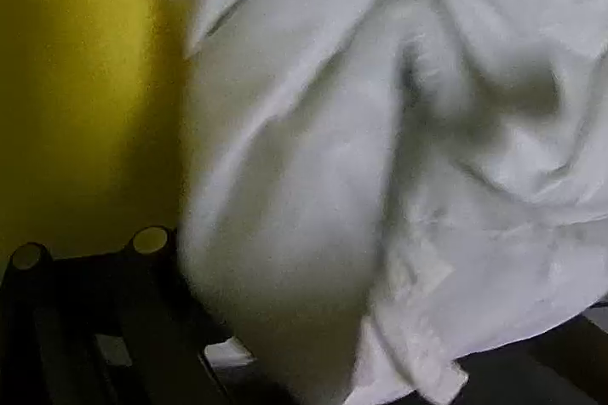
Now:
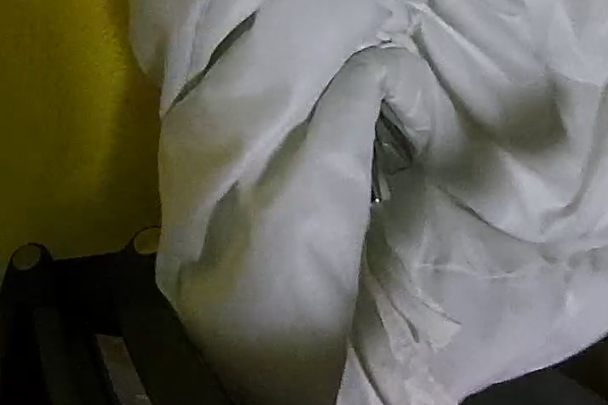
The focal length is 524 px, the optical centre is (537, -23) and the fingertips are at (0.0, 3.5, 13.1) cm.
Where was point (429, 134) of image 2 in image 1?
[437, 83]
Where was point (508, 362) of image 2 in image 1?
[497, 326]
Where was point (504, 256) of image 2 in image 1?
[496, 218]
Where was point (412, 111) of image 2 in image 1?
[425, 57]
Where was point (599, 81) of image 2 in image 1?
[593, 54]
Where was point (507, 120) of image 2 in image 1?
[508, 80]
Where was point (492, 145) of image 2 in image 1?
[492, 103]
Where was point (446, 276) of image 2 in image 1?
[442, 230]
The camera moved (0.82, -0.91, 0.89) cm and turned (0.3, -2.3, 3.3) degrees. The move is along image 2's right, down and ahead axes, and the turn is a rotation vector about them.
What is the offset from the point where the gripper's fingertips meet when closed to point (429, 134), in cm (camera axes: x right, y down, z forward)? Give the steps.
Match in image 1: (437, 83)
Lens distortion: too large to triangulate
Estimated depth ~ 12.0 cm
Right of the camera ~ -2.6 cm
Down from the camera ~ 3.8 cm
Offset = (right, down, depth) - fingertips = (-2.6, 3.8, 12.0) - (0.0, 3.5, 13.1) = (-2.6, 0.3, -1.1) cm
If I closed now, would that point be between the fingertips? maybe
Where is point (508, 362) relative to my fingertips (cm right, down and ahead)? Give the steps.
Match in image 1: (497, 326)
Lens distortion: too large to triangulate
Estimated depth ~ 13.8 cm
Right of the camera ~ -0.9 cm
Down from the camera ~ 12.6 cm
Offset = (right, down, depth) - fingertips = (-0.9, 12.6, 13.8) - (0.0, 3.5, 13.1) = (-0.9, 9.1, 0.7) cm
If I closed now, would that point be between the fingertips? no
